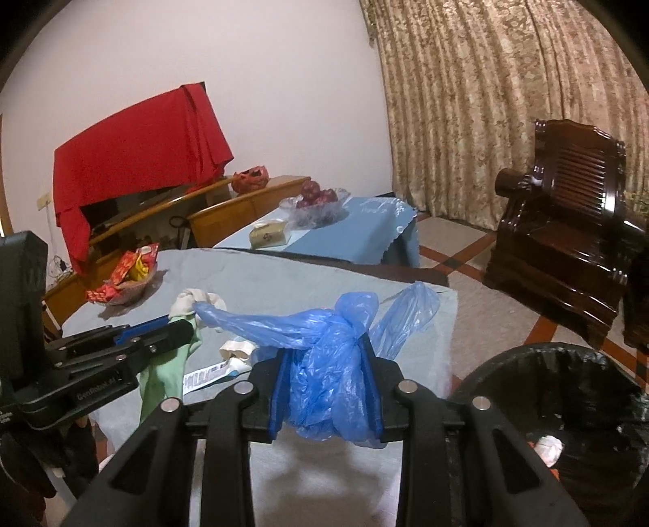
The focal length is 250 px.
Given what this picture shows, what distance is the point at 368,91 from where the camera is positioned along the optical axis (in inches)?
76.87

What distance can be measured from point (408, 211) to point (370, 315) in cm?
99.2

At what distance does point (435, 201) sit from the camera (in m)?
2.149

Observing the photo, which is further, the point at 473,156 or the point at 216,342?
the point at 473,156

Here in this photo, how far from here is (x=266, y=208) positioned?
4.936ft

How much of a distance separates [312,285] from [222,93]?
174.3 cm

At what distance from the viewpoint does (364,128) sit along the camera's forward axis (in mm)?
2102

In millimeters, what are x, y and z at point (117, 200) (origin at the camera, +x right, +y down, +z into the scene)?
(-1317, -484, 1117)

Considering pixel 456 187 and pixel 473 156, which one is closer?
pixel 473 156

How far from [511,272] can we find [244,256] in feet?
3.978

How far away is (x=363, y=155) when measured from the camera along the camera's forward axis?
7.251 feet

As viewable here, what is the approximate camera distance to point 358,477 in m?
0.189

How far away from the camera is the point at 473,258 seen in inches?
56.61

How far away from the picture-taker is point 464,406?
6.6 centimetres

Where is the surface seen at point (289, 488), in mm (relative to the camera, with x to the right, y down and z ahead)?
(-36, 221, 188)

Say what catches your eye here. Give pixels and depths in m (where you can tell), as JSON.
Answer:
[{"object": "crumpled translucent blue plastic bag", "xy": [324, 365], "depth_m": 0.112}, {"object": "black-lined trash bin", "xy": [568, 389]}]

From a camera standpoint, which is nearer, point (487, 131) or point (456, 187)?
point (487, 131)

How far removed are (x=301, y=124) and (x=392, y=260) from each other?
4.764ft
